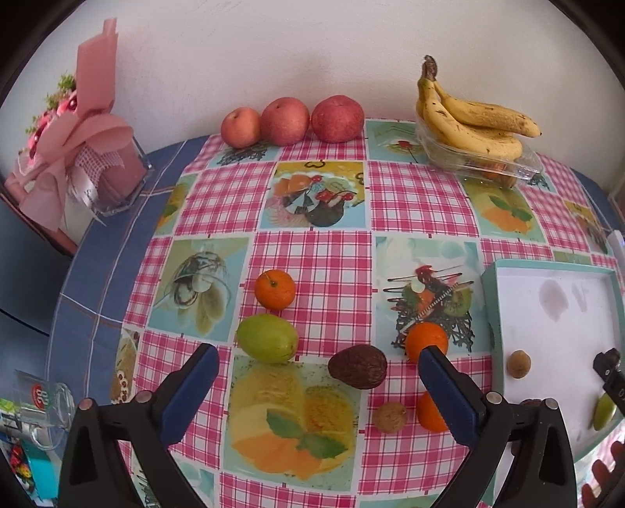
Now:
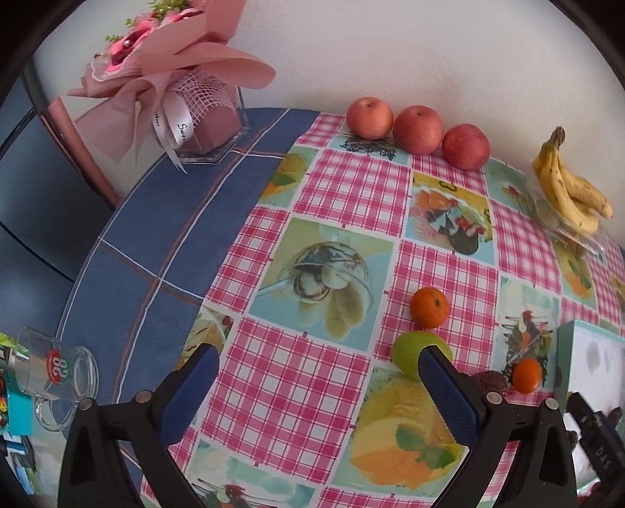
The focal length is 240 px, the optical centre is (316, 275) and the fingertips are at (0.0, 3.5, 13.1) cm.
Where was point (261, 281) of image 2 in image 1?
[154, 299]
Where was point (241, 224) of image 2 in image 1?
[143, 256]
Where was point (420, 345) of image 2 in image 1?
[252, 329]
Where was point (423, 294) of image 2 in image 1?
[260, 278]
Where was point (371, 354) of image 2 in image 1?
[231, 343]
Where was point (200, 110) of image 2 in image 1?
[95, 176]
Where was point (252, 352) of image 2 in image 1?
[152, 356]
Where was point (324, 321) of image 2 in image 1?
[195, 321]
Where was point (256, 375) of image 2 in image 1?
[156, 374]
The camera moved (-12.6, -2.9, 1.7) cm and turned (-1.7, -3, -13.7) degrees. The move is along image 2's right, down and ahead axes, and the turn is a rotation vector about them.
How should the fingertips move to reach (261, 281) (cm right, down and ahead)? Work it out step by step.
In image 1: (154, 299)
Lens distortion: too large to triangulate
Estimated depth ≈ 22.9 cm
Right of the camera = (x - centre x) · depth / focal length = (261 - 316) · 22.9 / 240 = -5.2 cm
Down from the camera = (y - centre y) · depth / focal length = (281 - 275) · 22.9 / 240 = 0.6 cm
From the fingertips = (right, down, depth) - fingertips = (-5.2, 0.6, 22.9) - (0.0, 3.5, 13.1) = (-5.2, -2.9, 9.8) cm
Would closing now pinch that exact spot? no
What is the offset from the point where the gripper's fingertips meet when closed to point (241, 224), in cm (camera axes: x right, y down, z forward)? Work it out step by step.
In image 1: (143, 256)
Lens distortion: too large to triangulate
Estimated depth ≈ 26.2 cm
Right of the camera ≈ -8.6 cm
Down from the camera ≈ -5.8 cm
From the fingertips = (right, down, depth) - fingertips = (-8.6, -5.8, 26.2) - (0.0, 3.5, 13.1) = (-8.6, -9.3, 13.1) cm
Would closing now pinch that exact spot? no
